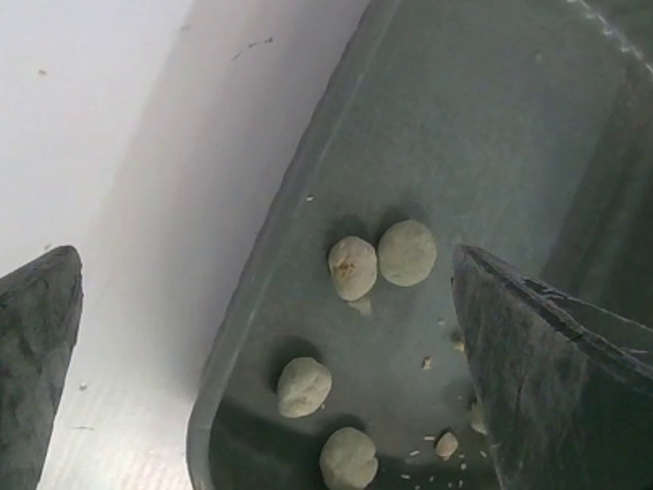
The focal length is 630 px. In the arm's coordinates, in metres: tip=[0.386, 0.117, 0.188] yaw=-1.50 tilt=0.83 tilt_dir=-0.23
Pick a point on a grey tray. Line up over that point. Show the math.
Grey tray: pixel (551, 94)
Going straight down, the gripper lands at: (163, 191)
Gap right in the picture ≈ 0.234 m
Gap up in the picture ≈ 0.049 m
Picture right, in the arm's axes = (cos(yaw), sin(yaw)) = (cos(-1.50), sin(-1.50)) = (0.071, -0.997)
Picture up, in the arm's axes = (-sin(yaw), cos(yaw)) = (0.997, 0.071)
Move = gap right × picture right + gap up × picture up = 0.234 × (0.071, -0.997) + 0.049 × (0.997, 0.071) = (0.065, -0.230) m
New position = tip + move = (0.386, 0.117) + (0.065, -0.230) = (0.451, -0.113) m
Length of the move = √(0.065² + (-0.230)²) = 0.239 m
Lined up already (within 0.02 m)? 0.239 ≥ 0.02, so no
